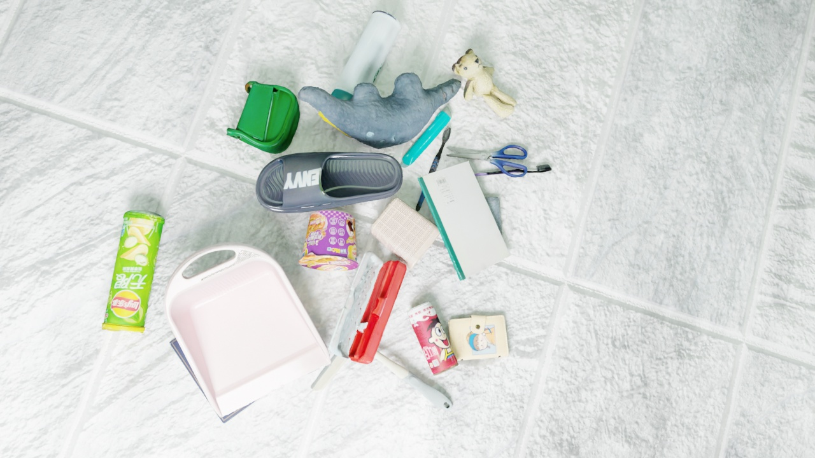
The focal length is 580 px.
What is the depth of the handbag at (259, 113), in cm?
113.5
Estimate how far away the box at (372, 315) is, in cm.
108.1
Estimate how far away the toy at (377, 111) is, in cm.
113.2
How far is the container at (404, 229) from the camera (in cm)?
112.2
